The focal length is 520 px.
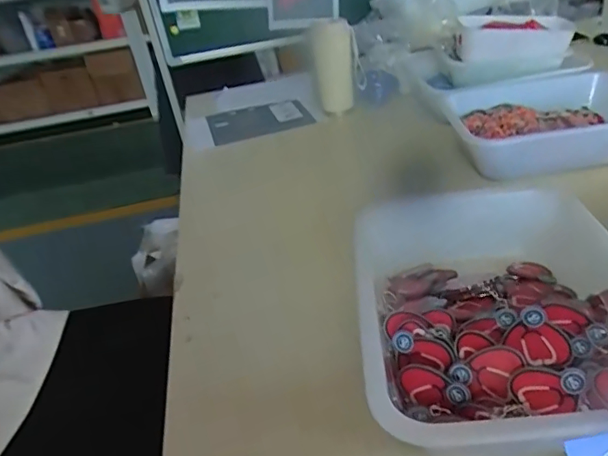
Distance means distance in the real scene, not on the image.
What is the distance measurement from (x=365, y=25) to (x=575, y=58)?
0.451 metres

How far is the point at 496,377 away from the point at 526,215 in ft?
0.864

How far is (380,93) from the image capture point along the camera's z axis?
1.112m

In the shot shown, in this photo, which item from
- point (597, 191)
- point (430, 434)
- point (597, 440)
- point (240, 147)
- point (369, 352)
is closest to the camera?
point (597, 440)

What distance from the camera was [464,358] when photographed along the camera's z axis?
40.3cm

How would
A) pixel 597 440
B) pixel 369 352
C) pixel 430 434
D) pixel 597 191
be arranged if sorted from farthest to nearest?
pixel 597 191 > pixel 369 352 > pixel 430 434 > pixel 597 440

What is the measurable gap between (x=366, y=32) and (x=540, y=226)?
2.502 ft

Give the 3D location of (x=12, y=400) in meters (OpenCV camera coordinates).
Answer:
(-0.524, 0.311, 0.980)

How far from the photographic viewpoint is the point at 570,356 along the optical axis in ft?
1.233

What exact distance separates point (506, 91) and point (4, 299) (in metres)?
1.080

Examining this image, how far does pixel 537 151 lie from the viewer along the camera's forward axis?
28.83 inches

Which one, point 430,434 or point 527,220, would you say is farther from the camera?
point 527,220

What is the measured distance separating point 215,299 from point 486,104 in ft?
1.915

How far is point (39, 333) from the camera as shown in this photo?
1.120 meters

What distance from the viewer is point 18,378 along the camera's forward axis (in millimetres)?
1008

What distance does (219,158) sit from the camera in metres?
1.095

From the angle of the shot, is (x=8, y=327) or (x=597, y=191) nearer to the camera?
(x=597, y=191)

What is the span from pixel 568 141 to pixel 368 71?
48.7 cm

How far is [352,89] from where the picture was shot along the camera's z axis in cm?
109.0

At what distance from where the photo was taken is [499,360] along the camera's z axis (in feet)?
1.248

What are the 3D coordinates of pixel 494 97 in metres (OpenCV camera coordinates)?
(0.337, -0.231, 0.898)

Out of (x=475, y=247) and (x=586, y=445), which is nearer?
(x=586, y=445)

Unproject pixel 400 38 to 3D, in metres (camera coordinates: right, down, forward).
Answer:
(0.208, -0.409, 1.109)
